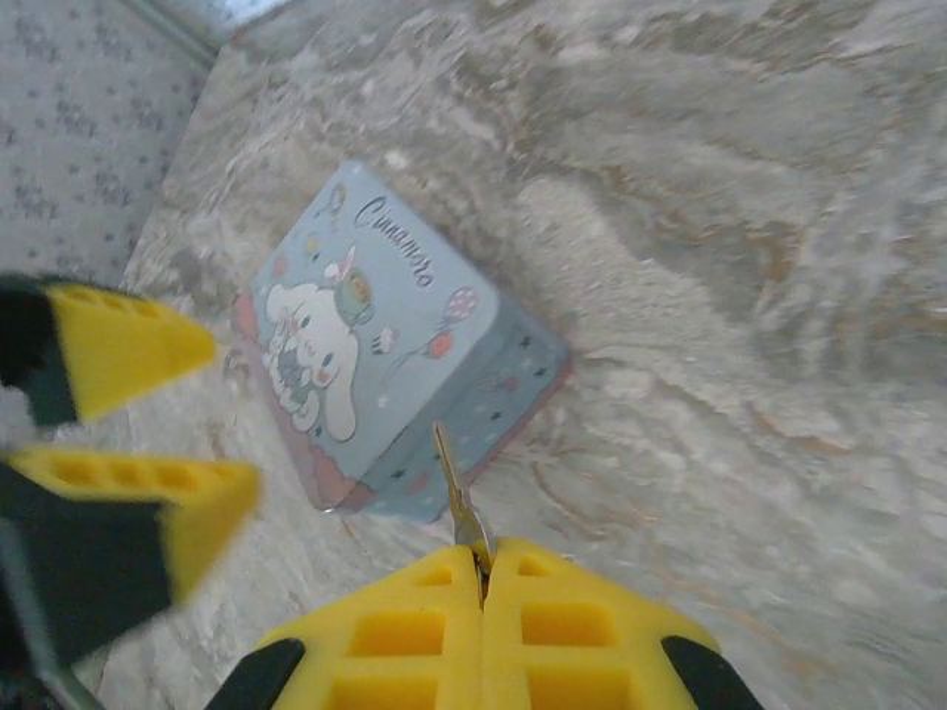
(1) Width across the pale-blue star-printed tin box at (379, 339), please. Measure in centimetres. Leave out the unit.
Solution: 12.7
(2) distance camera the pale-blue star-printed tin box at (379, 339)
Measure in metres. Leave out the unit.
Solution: 0.273
